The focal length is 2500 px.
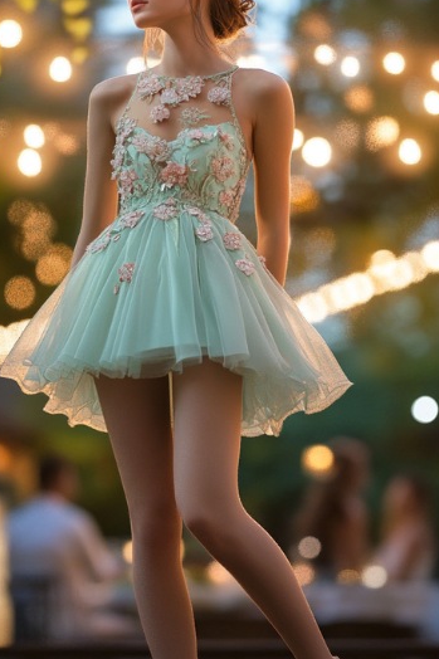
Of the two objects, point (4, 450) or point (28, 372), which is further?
point (4, 450)

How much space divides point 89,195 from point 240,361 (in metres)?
1.02

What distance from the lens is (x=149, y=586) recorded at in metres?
5.17

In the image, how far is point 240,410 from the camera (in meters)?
5.13

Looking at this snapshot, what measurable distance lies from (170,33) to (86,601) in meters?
9.10

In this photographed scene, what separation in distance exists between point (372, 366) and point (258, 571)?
136 ft

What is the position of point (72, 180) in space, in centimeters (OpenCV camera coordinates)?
(-115, -117, 1956)

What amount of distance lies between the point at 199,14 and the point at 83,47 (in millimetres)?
5841

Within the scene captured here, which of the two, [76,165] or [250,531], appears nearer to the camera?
[250,531]

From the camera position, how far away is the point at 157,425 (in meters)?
5.25

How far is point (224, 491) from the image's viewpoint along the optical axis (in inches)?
193

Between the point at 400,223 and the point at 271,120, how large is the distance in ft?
54.0

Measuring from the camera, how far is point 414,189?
2134 cm

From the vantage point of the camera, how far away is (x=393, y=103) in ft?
55.2

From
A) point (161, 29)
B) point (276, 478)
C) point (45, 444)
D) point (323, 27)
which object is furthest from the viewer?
point (276, 478)

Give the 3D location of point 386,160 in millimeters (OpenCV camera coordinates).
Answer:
(1287, -1302, 19201)

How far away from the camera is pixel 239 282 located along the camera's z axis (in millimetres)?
5227

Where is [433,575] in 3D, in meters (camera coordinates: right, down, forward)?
(1.49, 1.71, 17.40)

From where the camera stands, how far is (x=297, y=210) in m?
16.8

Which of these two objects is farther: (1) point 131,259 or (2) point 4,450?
(2) point 4,450

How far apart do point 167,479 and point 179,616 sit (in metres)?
0.29

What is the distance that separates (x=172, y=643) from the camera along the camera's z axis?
5.12 meters

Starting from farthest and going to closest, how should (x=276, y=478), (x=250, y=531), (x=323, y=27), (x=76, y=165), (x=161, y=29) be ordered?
1. (x=276, y=478)
2. (x=76, y=165)
3. (x=323, y=27)
4. (x=161, y=29)
5. (x=250, y=531)
